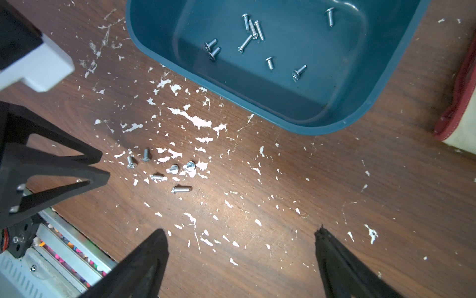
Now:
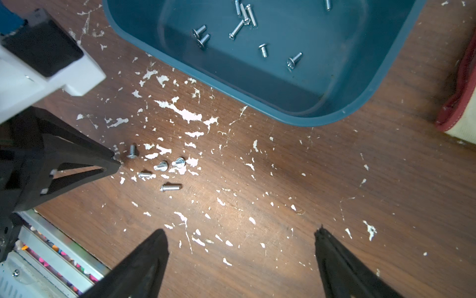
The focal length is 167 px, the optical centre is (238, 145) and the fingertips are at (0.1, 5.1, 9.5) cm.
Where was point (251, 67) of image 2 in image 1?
[258, 78]
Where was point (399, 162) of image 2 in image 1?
[399, 169]
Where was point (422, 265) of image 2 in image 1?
[422, 269]
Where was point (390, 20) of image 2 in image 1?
[388, 35]
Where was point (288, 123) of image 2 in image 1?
[292, 131]
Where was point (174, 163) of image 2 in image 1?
[185, 166]
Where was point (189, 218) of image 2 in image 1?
[197, 219]
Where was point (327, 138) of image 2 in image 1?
[330, 145]
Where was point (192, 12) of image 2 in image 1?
[204, 27]
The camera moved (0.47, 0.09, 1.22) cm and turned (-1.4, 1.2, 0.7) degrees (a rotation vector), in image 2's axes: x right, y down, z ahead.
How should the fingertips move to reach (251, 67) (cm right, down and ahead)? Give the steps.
Same point in image 1: (258, 78)
Lens distortion: small
With the camera's turn undone = (258, 78) rotated by (1.4, -1.2, -0.7) degrees = (254, 73)
Shift in y = 73 − 67 = 6 px, too small to triangulate
Depth by eye ≈ 18.8 cm
Right of the camera ≈ 1.4 cm
Down from the camera ≈ -8.1 cm
Offset = (right, down, depth) − fingertips = (1.4, -8.1, 18.8) − (0.1, 5.1, 9.5) = (1.3, -13.2, 9.3) cm
Would the fingertips close on that exact spot? no
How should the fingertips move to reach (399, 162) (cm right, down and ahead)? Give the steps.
Same point in image 1: (399, 169)
Lens distortion: small
With the camera's turn undone = (399, 169) rotated by (1.4, -1.2, -0.7) degrees = (392, 163)
Shift in x = 392 − 399 = -7 px, too small to triangulate
Depth by eye ≈ 16.2 cm
Right of the camera = (x − centre x) × depth / focal length = (399 − 238) × 16.2 / 167 = 15.6 cm
Down from the camera = (y − centre y) × depth / focal length = (162 − 145) × 16.2 / 167 = 1.6 cm
Offset = (right, down, depth) − fingertips = (15.6, 1.6, 16.2) − (0.1, 5.1, 9.5) = (15.5, -3.5, 6.7) cm
Would the fingertips close on that exact spot? no
